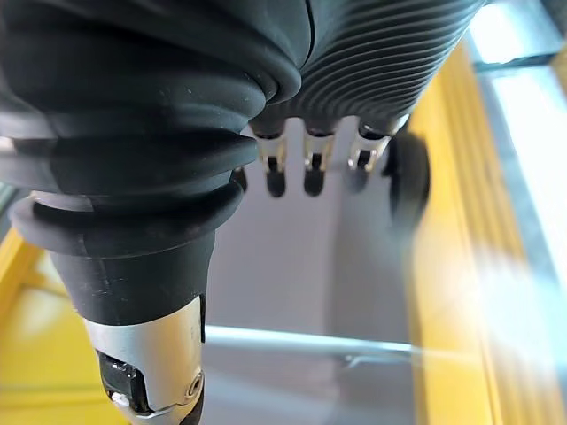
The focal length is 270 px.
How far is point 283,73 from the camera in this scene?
6.2 centimetres

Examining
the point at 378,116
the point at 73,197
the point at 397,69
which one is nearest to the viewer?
the point at 73,197

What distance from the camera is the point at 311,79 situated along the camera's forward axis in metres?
0.081

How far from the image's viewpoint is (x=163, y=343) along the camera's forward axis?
0.080m

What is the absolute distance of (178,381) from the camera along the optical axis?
91mm

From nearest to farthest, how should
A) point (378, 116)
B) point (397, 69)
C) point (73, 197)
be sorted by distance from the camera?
point (73, 197) → point (397, 69) → point (378, 116)

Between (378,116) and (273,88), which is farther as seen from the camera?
(378,116)

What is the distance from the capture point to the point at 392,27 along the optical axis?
0.209 feet

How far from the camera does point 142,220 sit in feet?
0.192

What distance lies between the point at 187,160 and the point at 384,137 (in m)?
0.115

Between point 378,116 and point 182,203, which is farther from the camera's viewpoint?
point 378,116

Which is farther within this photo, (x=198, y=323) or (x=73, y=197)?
(x=198, y=323)

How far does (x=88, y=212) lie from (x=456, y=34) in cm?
9.9

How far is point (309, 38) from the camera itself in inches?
2.40

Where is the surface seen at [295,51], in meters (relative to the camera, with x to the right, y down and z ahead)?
(0.004, -0.040, 0.062)

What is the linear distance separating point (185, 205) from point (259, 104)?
31 mm

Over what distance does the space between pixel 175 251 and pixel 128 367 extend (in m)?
0.042

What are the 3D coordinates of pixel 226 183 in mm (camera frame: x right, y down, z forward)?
(-15, -11, 76)

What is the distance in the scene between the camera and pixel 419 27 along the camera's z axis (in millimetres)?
64

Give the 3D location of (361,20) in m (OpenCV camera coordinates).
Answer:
(0.019, -0.047, 0.062)

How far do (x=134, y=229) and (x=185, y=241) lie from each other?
0.037 feet

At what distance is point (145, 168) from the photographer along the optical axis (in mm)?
52

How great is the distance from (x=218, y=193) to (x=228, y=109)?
2.1 cm
